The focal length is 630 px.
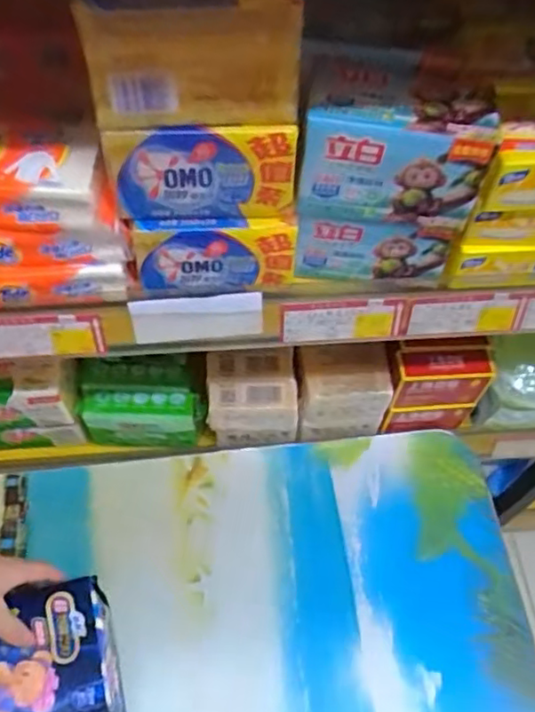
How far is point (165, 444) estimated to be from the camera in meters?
0.68

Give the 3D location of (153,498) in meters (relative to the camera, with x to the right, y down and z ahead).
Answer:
(-0.117, 0.147, 0.633)

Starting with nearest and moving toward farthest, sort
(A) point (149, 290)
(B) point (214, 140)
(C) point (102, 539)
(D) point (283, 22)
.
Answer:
(D) point (283, 22) < (B) point (214, 140) < (A) point (149, 290) < (C) point (102, 539)

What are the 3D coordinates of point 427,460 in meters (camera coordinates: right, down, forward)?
(0.173, 0.114, 0.666)

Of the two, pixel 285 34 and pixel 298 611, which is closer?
pixel 285 34

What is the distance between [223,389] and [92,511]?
7.21 inches

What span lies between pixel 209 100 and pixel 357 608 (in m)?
0.47

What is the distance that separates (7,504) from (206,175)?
0.43 m

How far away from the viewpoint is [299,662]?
55.3 centimetres

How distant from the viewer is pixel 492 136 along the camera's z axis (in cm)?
36.0

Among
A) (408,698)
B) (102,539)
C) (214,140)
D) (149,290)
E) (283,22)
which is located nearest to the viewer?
(283,22)

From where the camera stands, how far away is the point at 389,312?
0.48 metres

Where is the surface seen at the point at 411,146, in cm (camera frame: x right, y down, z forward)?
(8.2, -11.9, 36.4)

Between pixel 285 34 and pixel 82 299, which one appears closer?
pixel 285 34

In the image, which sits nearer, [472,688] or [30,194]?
[30,194]

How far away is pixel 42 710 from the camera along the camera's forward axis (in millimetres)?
458

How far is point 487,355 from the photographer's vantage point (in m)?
0.63

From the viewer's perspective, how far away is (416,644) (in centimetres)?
56.8

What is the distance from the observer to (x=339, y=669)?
0.55 meters

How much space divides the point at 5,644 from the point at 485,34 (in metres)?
0.57

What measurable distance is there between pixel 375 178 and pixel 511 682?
1.514 ft

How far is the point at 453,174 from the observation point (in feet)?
1.22

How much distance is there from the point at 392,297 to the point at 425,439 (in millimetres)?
268
